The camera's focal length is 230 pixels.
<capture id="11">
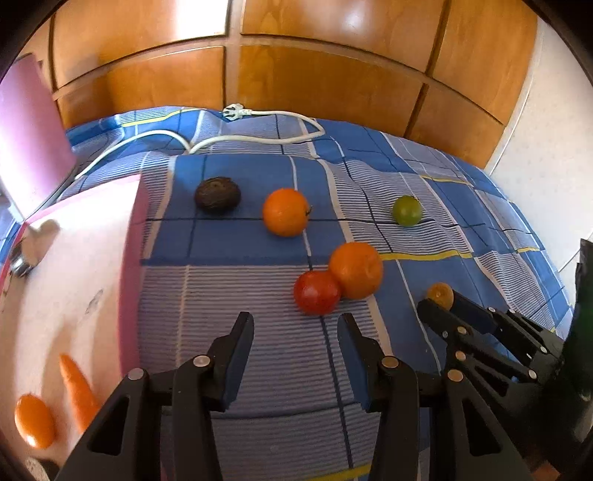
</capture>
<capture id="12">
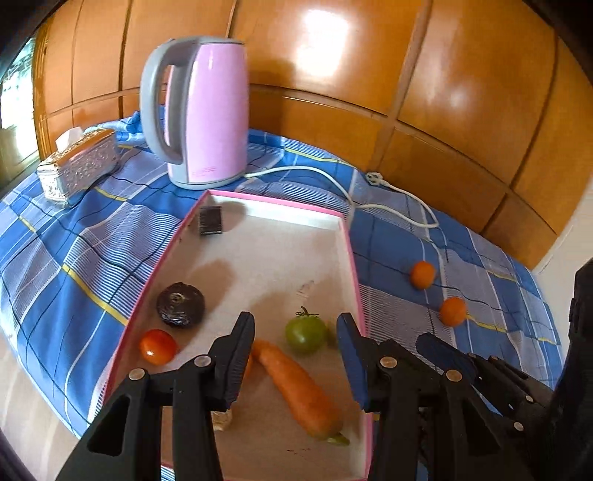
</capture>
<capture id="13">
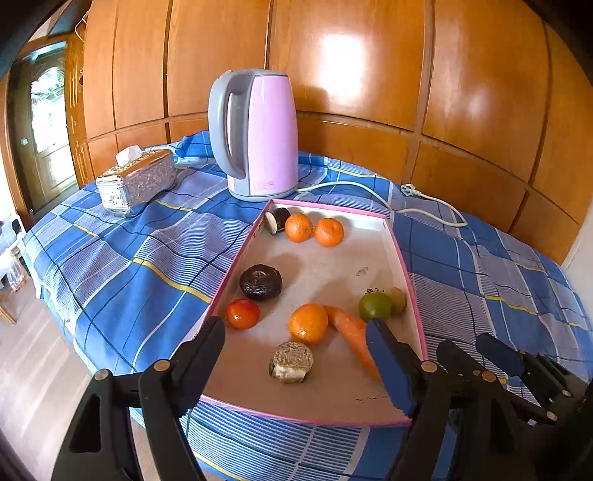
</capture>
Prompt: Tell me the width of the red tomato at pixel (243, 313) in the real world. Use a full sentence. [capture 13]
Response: Edge to edge, the red tomato at pixel (243, 313) spans 3.3 cm.

